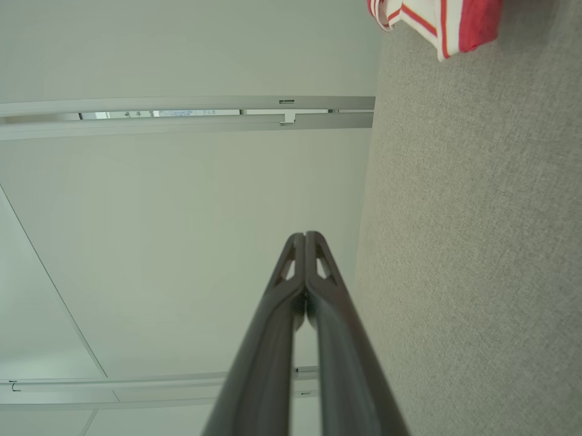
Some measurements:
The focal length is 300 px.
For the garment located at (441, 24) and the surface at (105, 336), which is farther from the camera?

surface at (105, 336)

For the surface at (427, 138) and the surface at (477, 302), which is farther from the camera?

surface at (427, 138)

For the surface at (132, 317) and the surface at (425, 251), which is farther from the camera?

surface at (132, 317)

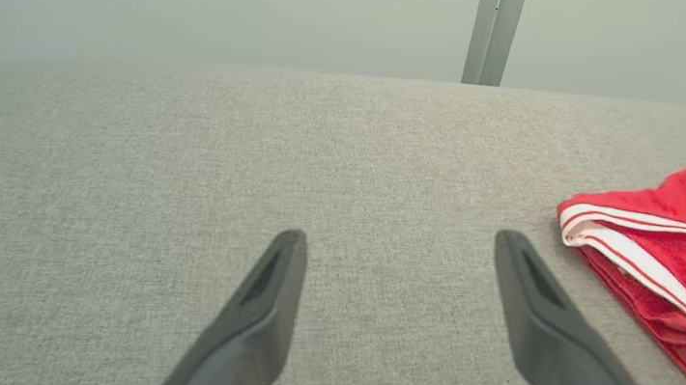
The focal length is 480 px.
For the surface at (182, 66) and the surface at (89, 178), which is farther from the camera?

surface at (182, 66)

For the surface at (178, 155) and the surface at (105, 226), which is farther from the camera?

surface at (178, 155)

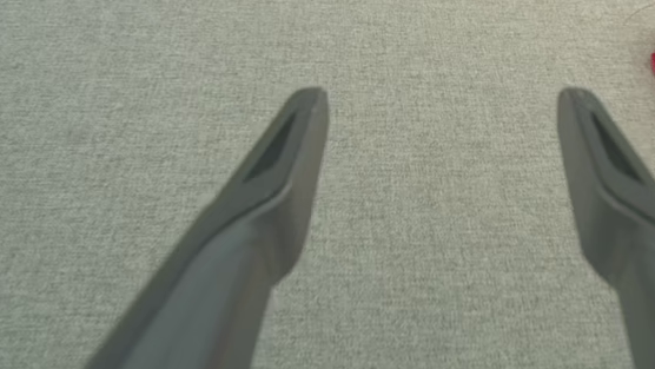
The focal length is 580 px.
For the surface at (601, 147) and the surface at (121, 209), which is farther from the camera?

surface at (121, 209)

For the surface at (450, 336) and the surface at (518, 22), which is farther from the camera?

surface at (518, 22)

